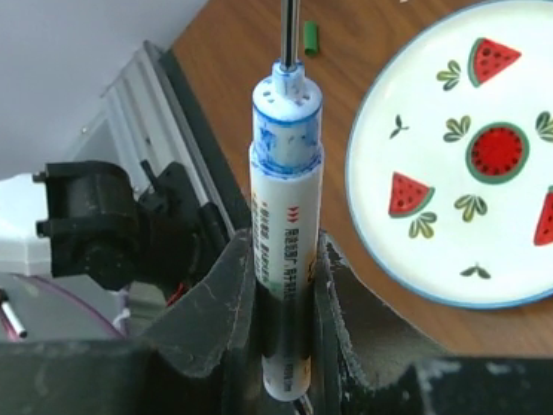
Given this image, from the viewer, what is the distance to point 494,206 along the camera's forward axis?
0.364m

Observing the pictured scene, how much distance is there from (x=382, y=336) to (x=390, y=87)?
1.219 feet

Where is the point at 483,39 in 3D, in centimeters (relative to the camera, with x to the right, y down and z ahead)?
(14.3, -11.6, 39.3)

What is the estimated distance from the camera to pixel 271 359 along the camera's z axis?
0.418ft

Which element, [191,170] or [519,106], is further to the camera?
[191,170]

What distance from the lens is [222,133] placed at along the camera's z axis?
574 millimetres

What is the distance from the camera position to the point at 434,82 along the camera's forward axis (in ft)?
1.359

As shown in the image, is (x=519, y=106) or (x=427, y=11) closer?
(x=519, y=106)

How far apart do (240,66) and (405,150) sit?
0.232 metres

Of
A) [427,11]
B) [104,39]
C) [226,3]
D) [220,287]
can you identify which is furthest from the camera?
[104,39]

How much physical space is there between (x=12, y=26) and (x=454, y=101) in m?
0.484

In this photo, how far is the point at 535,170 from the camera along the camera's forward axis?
1.152 feet

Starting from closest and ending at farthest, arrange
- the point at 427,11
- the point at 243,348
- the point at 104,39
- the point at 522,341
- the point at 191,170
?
the point at 243,348, the point at 522,341, the point at 427,11, the point at 191,170, the point at 104,39

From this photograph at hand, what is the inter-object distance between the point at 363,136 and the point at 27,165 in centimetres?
52.4

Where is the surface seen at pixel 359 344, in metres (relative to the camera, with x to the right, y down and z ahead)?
(0.011, 0.018, 0.080)

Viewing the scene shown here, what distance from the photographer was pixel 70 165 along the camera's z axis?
1.472 ft

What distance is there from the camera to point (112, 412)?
0.036 metres

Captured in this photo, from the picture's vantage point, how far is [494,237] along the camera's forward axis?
1.177 feet

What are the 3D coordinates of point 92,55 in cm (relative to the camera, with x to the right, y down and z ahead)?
(-21.9, -18.1, 69.2)

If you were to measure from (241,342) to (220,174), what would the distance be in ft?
1.583

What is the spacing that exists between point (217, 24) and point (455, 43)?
30.3 cm

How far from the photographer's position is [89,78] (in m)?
0.714
